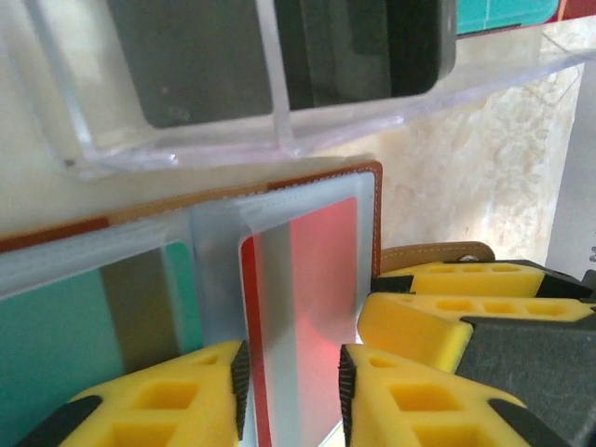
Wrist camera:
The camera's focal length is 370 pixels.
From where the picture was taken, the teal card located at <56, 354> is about 6.6 cm away.
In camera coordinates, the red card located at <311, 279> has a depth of 11.4 cm.
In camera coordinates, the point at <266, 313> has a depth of 10.2 cm.
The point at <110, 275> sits 7.0 cm from the camera.
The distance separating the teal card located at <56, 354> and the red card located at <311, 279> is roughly 6.9 cm.
